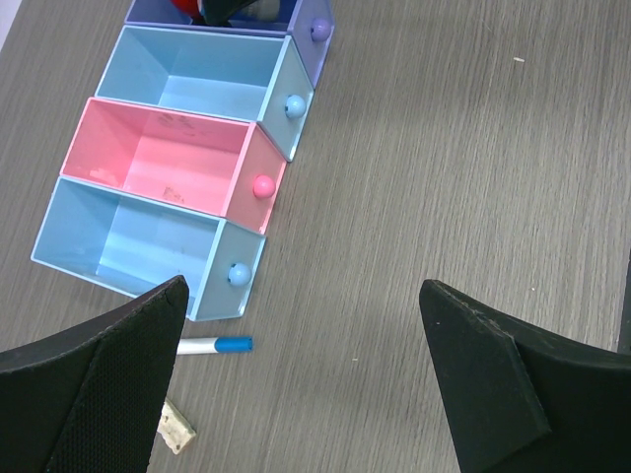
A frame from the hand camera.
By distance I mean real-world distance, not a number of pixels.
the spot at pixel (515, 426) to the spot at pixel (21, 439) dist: 9.5 cm.
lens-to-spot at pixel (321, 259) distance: 32.8 cm.
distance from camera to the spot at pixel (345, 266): 32.2 cm.
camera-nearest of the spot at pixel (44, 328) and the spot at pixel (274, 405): The spot at pixel (274, 405).
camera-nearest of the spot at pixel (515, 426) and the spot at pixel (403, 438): The spot at pixel (515, 426).
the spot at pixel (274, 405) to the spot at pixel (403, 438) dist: 10.3 cm.
